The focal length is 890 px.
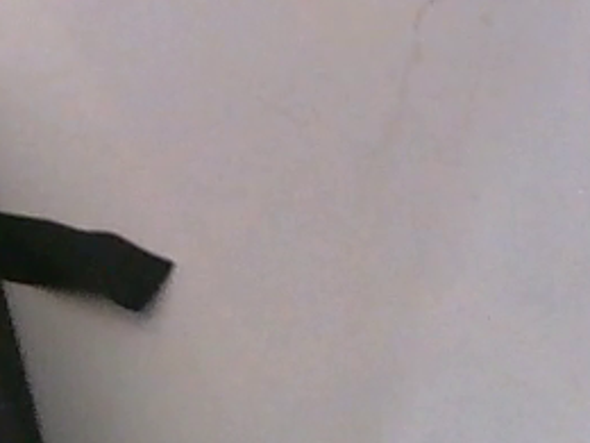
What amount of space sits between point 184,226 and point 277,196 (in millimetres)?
34

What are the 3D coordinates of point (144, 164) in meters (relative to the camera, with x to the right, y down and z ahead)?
(-0.057, -0.022, 0.333)

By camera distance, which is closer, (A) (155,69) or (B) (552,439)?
(B) (552,439)

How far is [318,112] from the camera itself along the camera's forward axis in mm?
329

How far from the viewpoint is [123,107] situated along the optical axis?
351 millimetres

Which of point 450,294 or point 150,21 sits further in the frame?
point 150,21

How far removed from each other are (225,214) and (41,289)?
0.071 metres

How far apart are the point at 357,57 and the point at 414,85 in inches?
1.03

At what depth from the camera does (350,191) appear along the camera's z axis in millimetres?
308

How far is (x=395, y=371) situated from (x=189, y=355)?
0.215ft

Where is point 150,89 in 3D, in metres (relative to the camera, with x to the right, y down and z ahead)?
(-0.058, -0.053, 0.353)

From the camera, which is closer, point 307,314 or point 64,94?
point 307,314

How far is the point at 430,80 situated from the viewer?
1.071 feet

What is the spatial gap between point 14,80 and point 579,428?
0.259 meters

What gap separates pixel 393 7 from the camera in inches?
13.74

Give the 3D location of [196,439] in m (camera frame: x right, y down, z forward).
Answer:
(-0.030, 0.067, 0.272)

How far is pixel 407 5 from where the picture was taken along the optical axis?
348mm

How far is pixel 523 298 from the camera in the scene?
10.88 inches

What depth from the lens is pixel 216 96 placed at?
344 millimetres

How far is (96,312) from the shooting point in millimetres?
303

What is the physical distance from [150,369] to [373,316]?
0.073 metres
